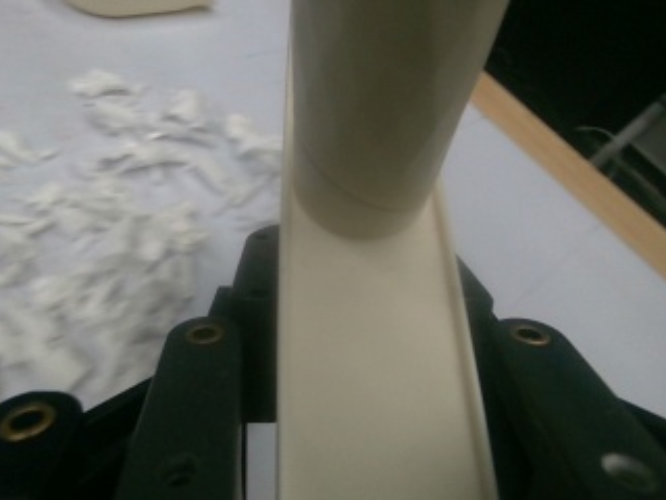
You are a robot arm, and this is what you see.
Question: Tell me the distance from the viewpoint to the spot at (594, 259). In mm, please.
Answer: approximately 316 mm

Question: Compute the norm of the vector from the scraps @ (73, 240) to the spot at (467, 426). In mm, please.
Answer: approximately 190 mm

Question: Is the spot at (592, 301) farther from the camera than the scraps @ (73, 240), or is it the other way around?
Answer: the spot at (592, 301)

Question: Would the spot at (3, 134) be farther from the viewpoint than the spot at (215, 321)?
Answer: yes

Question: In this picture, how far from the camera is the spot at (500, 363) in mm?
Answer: approximately 71 mm

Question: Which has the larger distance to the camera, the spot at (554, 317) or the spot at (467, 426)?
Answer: the spot at (554, 317)

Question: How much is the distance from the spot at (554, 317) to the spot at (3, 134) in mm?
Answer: approximately 316 mm

